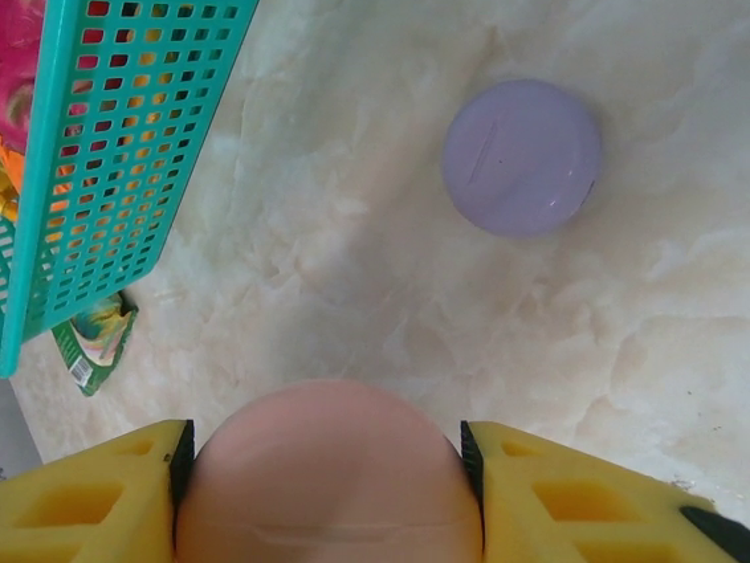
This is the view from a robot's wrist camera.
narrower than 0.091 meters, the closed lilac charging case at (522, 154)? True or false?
true
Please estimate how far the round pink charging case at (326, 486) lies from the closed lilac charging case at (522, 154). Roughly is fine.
0.12 meters
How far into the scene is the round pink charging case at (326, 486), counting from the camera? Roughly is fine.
0.07 meters
